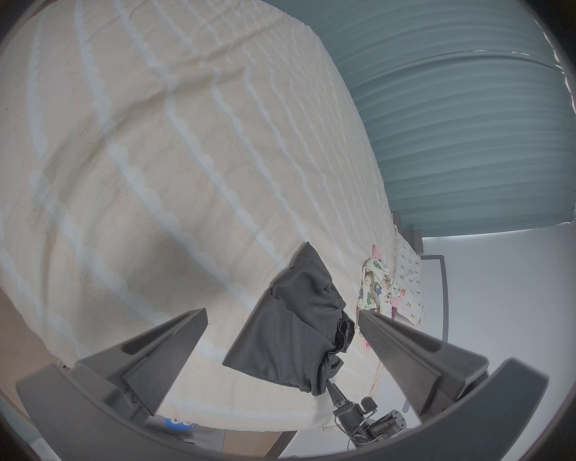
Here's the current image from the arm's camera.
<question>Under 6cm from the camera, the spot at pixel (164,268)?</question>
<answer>No</answer>
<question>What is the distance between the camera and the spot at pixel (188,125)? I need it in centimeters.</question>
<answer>15.6cm</answer>
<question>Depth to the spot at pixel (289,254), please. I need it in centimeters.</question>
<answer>27.1cm</answer>
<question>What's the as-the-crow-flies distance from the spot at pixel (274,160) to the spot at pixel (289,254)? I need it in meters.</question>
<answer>0.157m</answer>
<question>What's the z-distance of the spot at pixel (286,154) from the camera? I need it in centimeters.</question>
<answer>28.6cm</answer>
